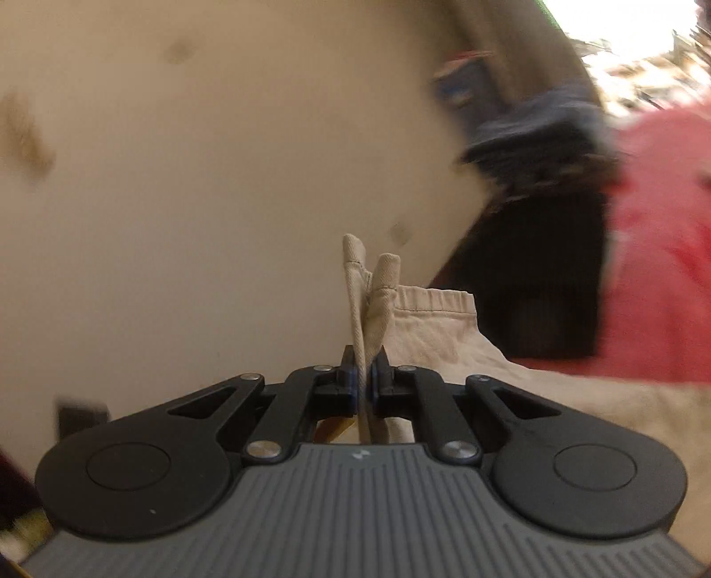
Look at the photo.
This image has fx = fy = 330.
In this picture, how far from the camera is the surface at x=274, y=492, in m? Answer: 0.048
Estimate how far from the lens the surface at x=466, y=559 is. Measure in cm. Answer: 3.4
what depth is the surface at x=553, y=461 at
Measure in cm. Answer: 5.1
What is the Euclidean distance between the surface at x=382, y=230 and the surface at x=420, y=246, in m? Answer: 0.207
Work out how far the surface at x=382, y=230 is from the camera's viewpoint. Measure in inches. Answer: 50.9
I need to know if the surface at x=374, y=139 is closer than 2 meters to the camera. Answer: yes
